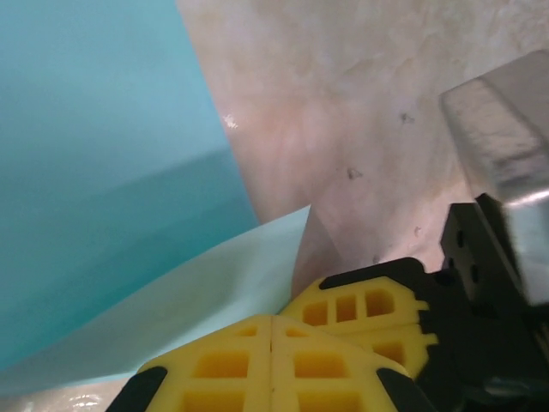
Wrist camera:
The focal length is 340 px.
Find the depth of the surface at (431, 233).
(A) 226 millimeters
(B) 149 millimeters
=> A
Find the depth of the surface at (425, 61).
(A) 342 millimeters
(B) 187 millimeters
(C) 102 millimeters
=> B
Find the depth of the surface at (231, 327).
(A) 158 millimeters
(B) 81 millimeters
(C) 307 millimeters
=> B
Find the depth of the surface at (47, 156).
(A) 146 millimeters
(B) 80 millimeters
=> B
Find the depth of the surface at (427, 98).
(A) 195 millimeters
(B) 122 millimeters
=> A
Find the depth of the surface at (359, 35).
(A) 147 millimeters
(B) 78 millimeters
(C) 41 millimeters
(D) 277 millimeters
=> A
